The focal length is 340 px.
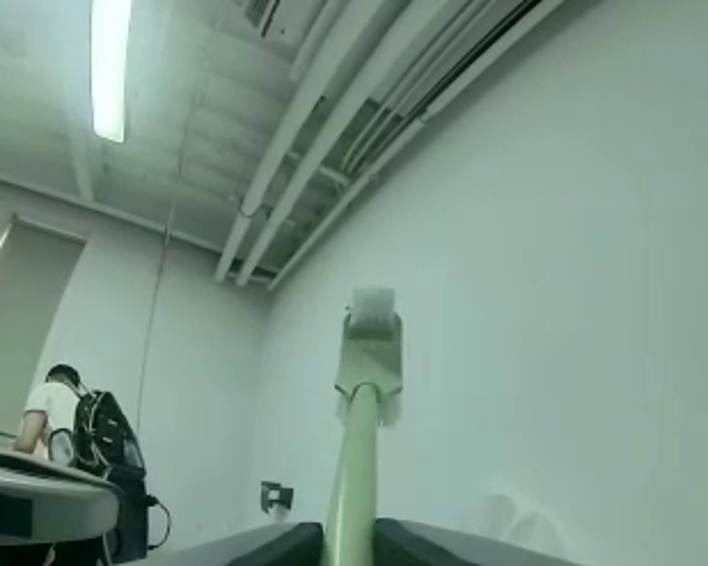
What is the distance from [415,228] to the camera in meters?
1.221

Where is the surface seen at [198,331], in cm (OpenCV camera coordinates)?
(-112.8, 32.1, 236.5)

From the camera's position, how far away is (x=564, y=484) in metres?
0.480

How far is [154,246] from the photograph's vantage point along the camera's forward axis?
97.07 inches

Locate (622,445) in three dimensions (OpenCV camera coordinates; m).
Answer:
(0.435, 0.242, 0.429)

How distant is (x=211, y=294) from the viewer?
8.283 feet

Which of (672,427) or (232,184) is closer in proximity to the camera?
(672,427)

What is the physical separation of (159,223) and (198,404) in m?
1.332

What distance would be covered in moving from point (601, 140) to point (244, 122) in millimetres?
1686

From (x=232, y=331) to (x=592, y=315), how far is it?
92.68 inches

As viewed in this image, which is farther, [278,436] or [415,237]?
[278,436]

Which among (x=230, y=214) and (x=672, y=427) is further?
(x=230, y=214)

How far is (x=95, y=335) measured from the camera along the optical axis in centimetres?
201.5

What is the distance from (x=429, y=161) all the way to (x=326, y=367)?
3.085 feet

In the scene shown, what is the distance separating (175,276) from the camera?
245.3 centimetres

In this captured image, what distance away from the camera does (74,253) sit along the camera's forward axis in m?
2.175

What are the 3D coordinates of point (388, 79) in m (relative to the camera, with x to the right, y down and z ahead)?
(0.125, -0.772, 1.255)

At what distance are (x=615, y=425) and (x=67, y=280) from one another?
2.965m

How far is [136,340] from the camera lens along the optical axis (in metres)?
2.133

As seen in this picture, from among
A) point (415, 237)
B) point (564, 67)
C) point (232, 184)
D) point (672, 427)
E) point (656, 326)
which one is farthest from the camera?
point (232, 184)

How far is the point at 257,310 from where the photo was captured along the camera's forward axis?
262.9 cm

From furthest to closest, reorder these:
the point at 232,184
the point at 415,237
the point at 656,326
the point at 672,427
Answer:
the point at 232,184
the point at 415,237
the point at 656,326
the point at 672,427

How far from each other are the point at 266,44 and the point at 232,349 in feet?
6.239
